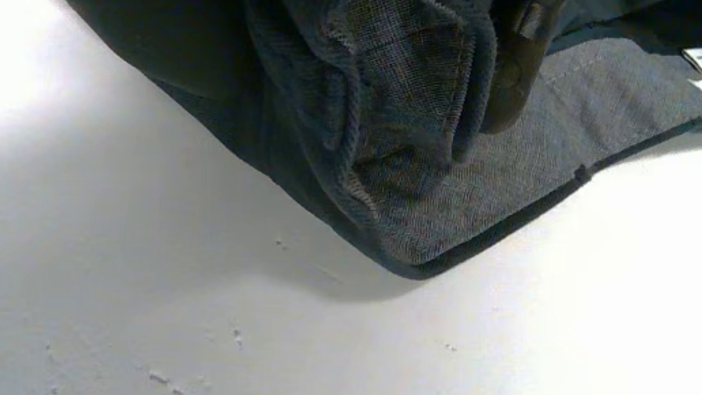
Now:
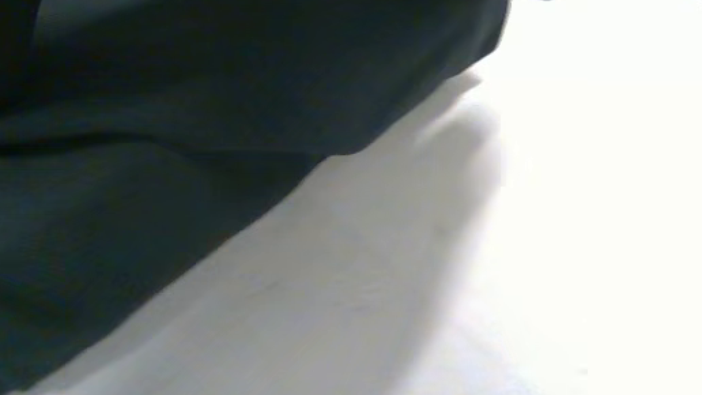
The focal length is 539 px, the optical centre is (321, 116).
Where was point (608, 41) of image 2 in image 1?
out of view
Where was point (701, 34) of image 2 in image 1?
out of view
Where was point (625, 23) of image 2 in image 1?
out of view
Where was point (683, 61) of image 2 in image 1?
out of view
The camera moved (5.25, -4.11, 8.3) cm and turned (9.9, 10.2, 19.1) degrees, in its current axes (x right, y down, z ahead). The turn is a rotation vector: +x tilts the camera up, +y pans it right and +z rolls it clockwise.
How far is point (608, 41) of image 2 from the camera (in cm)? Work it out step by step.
In image 1: out of view, so can't triangulate
Estimated depth ~ 44.2 cm
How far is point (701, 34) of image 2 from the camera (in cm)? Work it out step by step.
In image 1: out of view, so can't triangulate
Estimated depth ~ 48.9 cm
